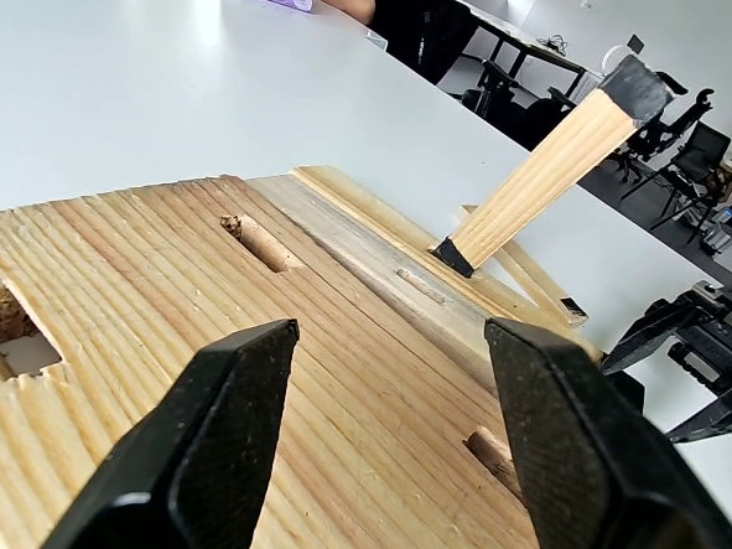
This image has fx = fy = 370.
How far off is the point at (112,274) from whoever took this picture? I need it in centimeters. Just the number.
13.5
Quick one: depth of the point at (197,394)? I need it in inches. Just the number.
2.4
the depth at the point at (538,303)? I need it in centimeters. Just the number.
28.5
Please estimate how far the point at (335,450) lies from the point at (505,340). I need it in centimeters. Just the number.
6.6
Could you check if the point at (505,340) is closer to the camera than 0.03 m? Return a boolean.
False
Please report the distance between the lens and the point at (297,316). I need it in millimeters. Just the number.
152
